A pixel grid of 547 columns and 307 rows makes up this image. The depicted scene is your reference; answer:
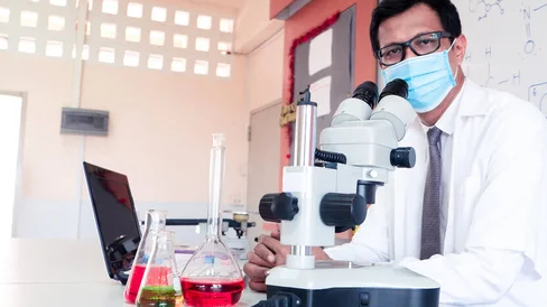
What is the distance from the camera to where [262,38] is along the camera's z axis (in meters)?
4.96

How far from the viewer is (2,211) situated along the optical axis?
195 inches

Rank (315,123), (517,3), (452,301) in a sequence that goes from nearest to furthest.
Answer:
(315,123)
(452,301)
(517,3)

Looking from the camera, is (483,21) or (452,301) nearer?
(452,301)

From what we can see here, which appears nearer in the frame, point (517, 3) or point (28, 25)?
point (517, 3)

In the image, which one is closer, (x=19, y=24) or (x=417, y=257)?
(x=417, y=257)

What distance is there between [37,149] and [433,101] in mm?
4193

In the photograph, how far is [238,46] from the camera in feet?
17.7

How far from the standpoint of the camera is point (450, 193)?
141cm

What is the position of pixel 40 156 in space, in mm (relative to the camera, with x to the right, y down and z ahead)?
(-1999, 23, 4922)

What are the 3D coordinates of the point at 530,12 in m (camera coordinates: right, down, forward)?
(0.89, -0.49, 1.92)

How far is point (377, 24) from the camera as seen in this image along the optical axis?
162 cm

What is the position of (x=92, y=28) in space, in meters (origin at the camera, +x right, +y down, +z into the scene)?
(-1.62, -1.12, 5.08)

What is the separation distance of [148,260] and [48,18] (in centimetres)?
462

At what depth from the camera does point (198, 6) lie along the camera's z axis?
541cm

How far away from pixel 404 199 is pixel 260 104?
3.59m

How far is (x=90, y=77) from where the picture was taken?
201 inches

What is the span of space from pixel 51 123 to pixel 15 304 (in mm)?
4277

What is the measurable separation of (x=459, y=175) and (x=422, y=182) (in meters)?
0.18

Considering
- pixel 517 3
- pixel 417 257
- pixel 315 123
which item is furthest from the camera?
pixel 517 3

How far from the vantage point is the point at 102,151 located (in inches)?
200

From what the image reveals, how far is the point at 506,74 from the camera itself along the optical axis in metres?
2.01

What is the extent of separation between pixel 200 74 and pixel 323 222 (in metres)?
4.67
